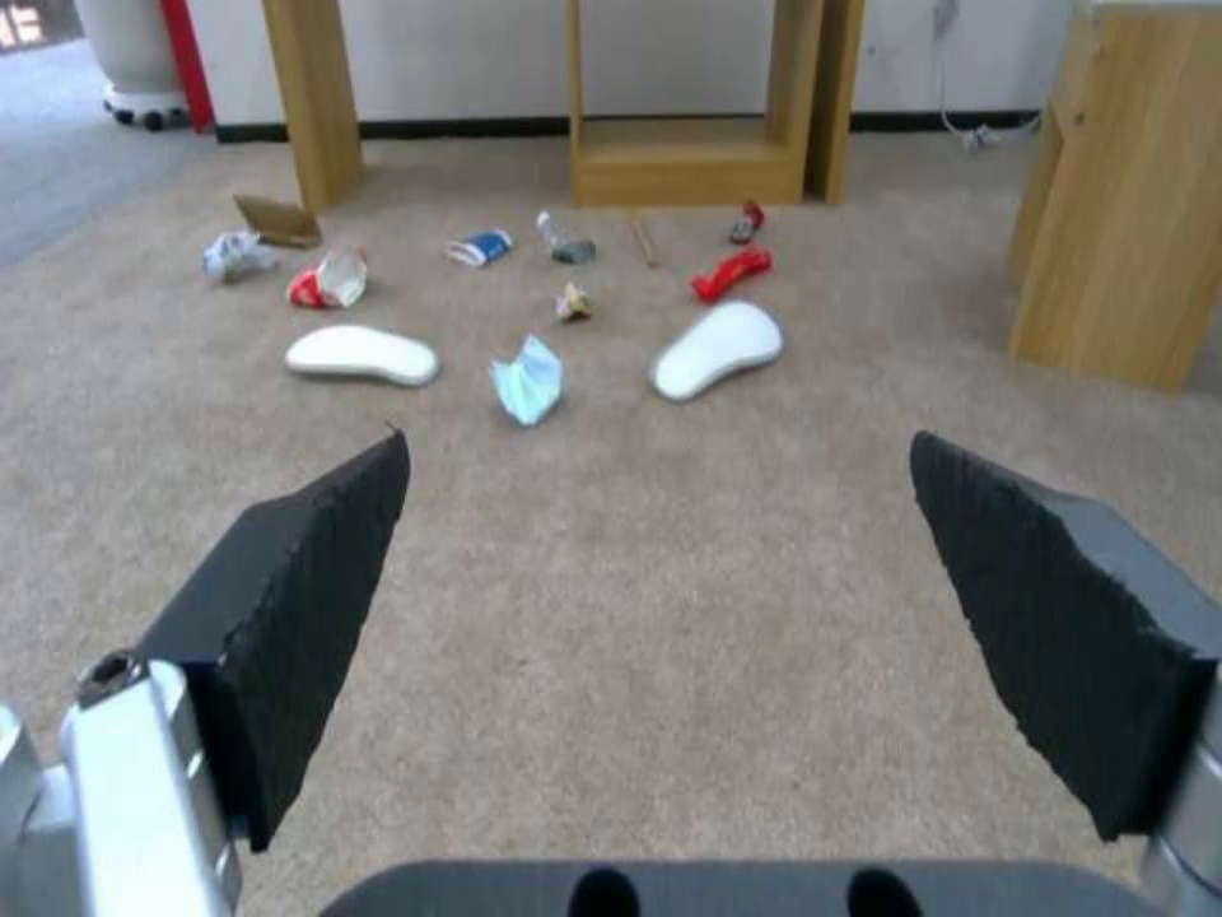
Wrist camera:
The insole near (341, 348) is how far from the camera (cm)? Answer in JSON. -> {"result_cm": 100.2}
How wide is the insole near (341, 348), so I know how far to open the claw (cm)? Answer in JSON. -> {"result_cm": 7.7}
